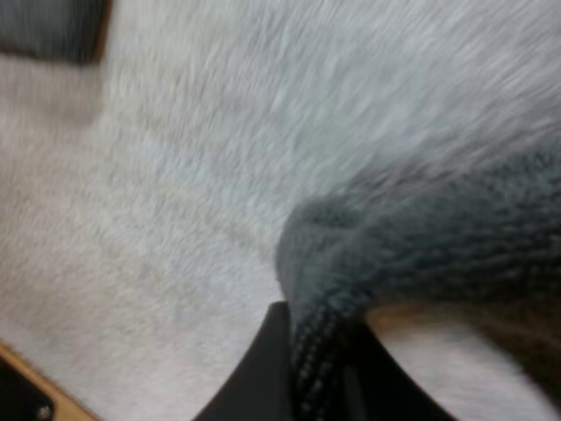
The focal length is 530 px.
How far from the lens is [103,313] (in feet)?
1.046

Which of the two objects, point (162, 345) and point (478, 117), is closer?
point (478, 117)

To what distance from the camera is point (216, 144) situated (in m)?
0.266

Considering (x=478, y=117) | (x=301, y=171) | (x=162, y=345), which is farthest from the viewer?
(x=162, y=345)

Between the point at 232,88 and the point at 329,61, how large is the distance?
0.051 meters

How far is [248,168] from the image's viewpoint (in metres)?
0.258

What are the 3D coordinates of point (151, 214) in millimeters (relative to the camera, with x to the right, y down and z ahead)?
(-74, -2, 291)

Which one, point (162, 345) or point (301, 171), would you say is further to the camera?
point (162, 345)

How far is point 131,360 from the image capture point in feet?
1.023

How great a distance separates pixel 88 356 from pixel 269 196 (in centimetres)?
16.7

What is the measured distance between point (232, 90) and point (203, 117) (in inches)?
0.84

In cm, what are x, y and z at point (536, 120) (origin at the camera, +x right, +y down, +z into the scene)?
(9.1, -3.6, 19.6)

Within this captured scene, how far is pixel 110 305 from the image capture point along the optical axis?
0.315 meters

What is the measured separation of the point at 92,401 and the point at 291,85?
0.763 ft

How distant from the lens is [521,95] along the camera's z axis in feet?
0.650

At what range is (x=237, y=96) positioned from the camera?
0.258m

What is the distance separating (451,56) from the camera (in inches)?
8.24
